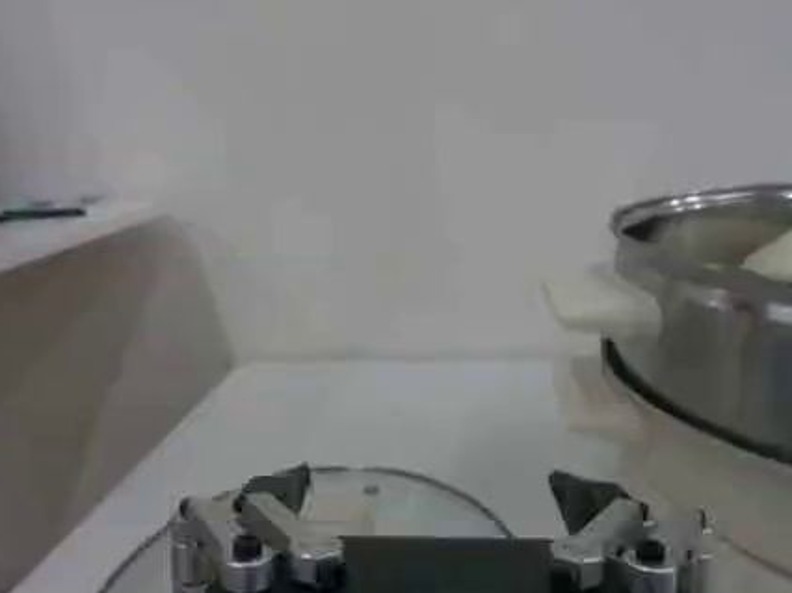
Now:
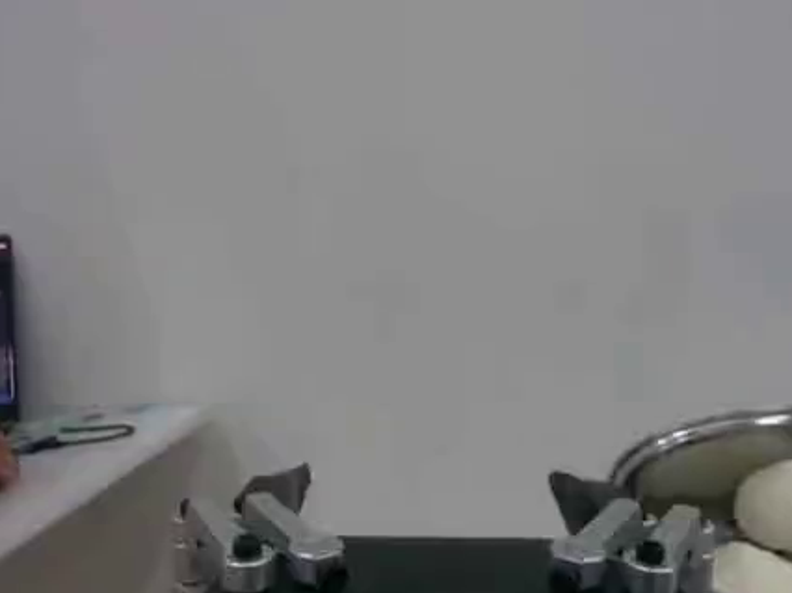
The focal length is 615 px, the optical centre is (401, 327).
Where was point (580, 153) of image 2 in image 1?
out of view
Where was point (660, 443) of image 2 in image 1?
[673, 204]
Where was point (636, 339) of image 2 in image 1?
[640, 145]
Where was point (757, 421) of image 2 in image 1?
[776, 193]
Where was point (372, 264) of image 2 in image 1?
[357, 44]
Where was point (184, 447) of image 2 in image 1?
[144, 248]
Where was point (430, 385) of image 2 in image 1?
[412, 189]
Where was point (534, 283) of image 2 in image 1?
[536, 75]
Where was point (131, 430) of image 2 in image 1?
[79, 212]
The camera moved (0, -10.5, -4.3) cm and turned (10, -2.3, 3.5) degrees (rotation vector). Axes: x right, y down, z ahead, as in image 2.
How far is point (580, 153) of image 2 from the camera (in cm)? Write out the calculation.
Same point in image 1: out of view, so can't triangulate
Depth by eye ≈ 66.5 cm
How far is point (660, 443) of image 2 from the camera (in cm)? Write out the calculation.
Same point in image 1: (673, 204)
Lens distortion: small
Corrected for the turn = (673, 204) rotated by (-10, 2.3, -3.5) degrees = (692, 295)
Parallax in y = 295 - 443 = -148 px
Pixels from centre = 295 - 327 = -32 px
Depth = (focal length × move down - pixels from centre × move ahead) / parallax = (615 × (-10.5) - (-32) × (-4.3)) / (-148) = (-6457.5 - 137.6) / (-148) = -6595.1 / (-148) = 44.6 cm
